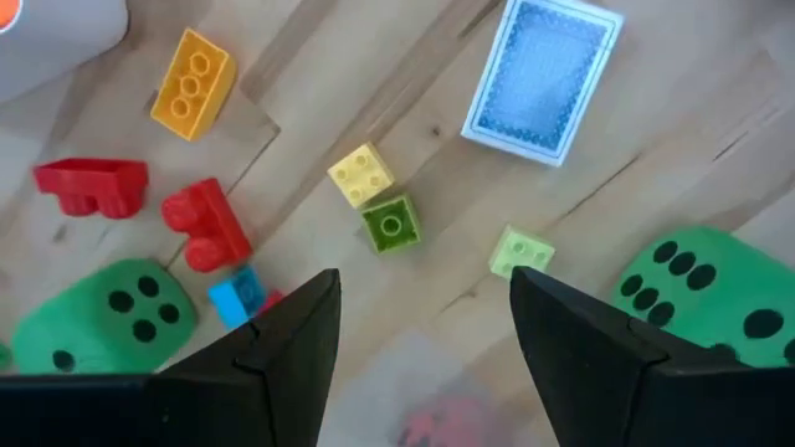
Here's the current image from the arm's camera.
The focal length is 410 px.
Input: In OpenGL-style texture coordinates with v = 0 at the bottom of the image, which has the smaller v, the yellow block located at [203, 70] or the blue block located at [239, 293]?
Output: the blue block
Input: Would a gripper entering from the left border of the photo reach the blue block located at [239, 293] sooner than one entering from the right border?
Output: yes
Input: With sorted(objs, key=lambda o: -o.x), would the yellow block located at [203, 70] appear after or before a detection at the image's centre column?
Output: after
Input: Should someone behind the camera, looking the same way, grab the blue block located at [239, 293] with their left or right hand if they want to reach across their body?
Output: right
